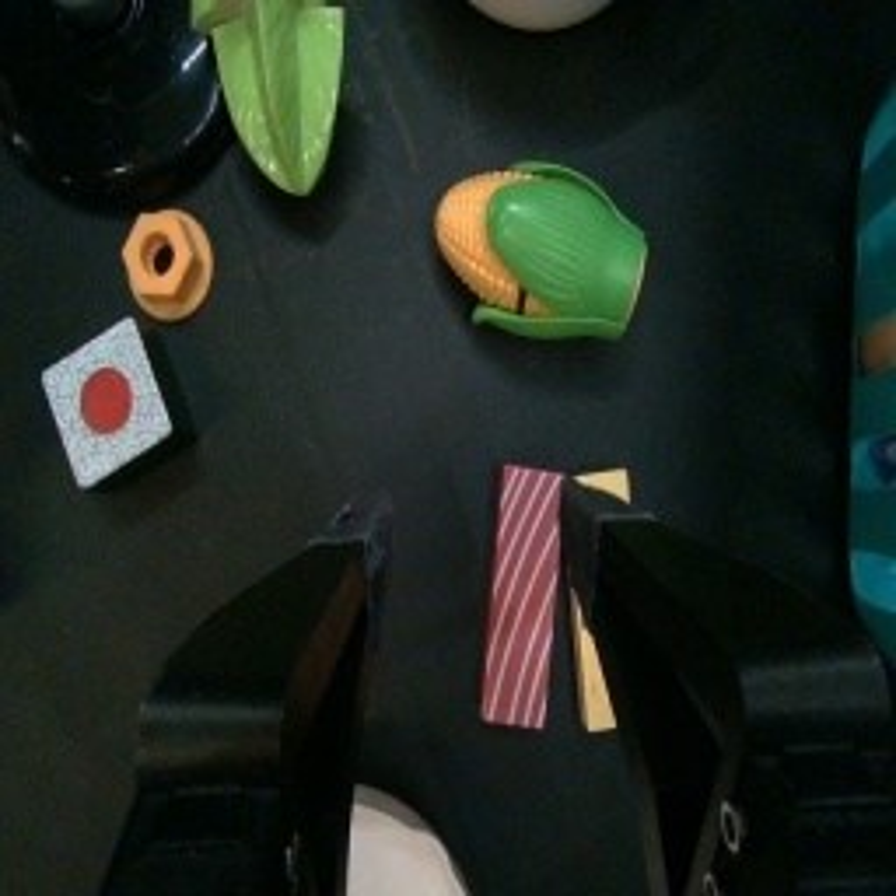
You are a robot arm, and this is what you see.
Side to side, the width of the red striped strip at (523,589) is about 25 millimeters.
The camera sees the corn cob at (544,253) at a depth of 193 millimeters.
